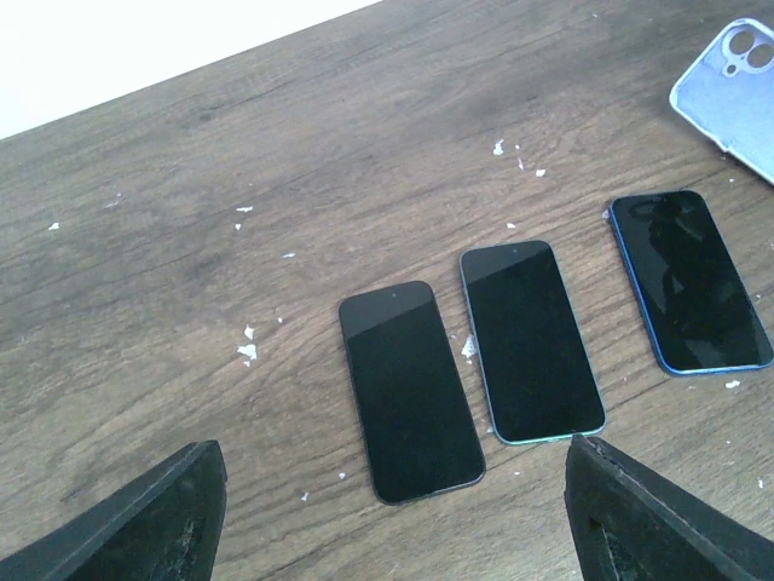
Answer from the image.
Prompt: Is the light blue case at (723, 93) left or right of the robot hand?
Response: right

Prompt: What vertical correction in the tool frame aligns the tool tip with the light blue case at (723, 93)? Use cm. Say it as you would aloud.
Response: six centimetres up

Prompt: Work out how far the light blue case at (723, 93) is from the camera's viewpoint. Use cm. Say it as you would aloud.
Response: thirty-eight centimetres

